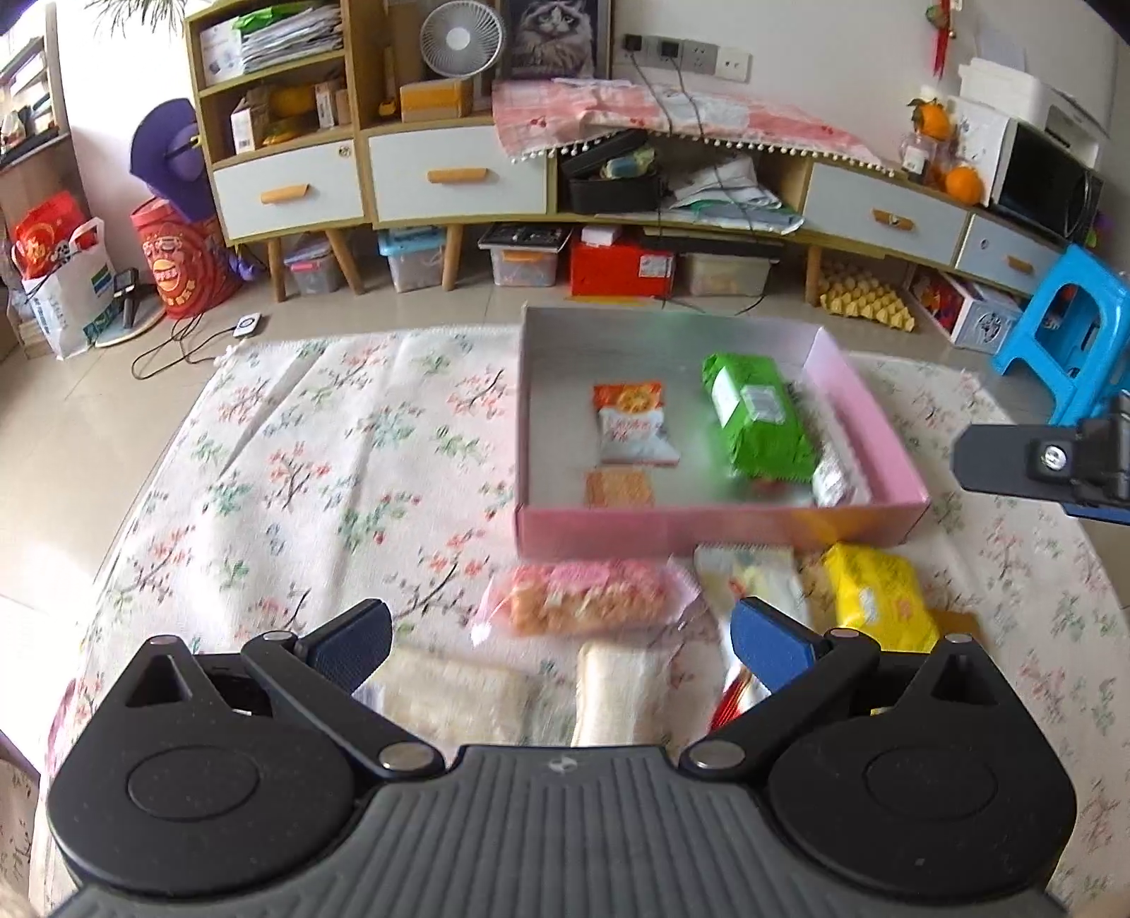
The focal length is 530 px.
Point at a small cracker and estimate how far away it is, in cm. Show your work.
Pixel: (618, 487)
Opposite edges: (585, 486), (651, 486)
Span in pixels = 651 − 585 = 66 px
Real span ≈ 3.6 cm
Depth = focal length × real span ÷ span in pixels = 530 × 3.6 ÷ 66 = 28.9 cm
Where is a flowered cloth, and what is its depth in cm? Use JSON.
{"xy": [318, 459], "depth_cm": 32.9}
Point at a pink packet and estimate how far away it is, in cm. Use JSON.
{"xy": [590, 600], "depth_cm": 23.2}
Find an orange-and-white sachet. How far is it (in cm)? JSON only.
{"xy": [631, 424], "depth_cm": 33.5}
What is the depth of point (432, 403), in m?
0.365
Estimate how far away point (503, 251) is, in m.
1.061
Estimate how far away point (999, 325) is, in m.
1.017
